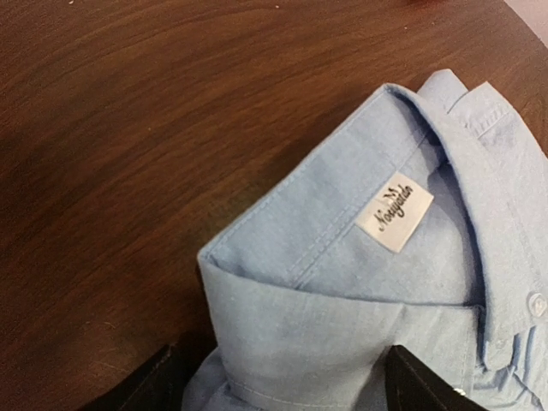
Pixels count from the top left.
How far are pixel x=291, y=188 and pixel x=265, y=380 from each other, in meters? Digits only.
0.078
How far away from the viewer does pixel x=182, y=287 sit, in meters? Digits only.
0.104
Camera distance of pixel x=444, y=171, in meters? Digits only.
0.130
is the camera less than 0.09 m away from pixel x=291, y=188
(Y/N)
N
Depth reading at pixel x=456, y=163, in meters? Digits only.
0.121
